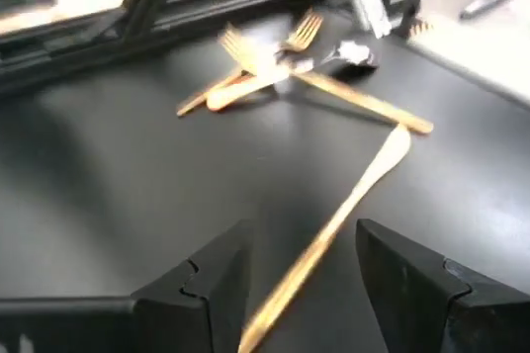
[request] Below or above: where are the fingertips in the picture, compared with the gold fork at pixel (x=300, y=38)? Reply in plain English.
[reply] The fingertips appear below the gold fork at pixel (x=300, y=38) in the picture.
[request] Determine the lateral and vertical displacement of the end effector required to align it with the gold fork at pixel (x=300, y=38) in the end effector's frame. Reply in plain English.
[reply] In the tool frame, pointing the fingers straight at the gold fork at pixel (x=300, y=38) calls for a shift of 1.4 cm to the right and 7.9 cm up.
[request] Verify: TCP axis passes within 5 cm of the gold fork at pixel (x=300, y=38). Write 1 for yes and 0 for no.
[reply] 0
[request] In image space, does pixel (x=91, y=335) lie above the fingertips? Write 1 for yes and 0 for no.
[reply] 0.
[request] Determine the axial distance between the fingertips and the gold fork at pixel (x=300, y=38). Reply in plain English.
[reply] Along where the gripper points, the separation between its tips and the gold fork at pixel (x=300, y=38) is 26.9 cm.
